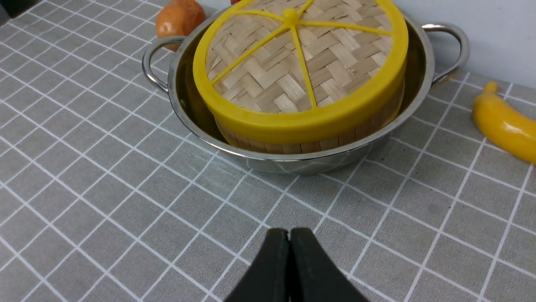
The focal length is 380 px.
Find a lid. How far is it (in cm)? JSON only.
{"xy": [300, 59], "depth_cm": 35.2}
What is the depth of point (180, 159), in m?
0.44
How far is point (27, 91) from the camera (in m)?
0.57
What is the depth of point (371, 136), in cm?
33.3
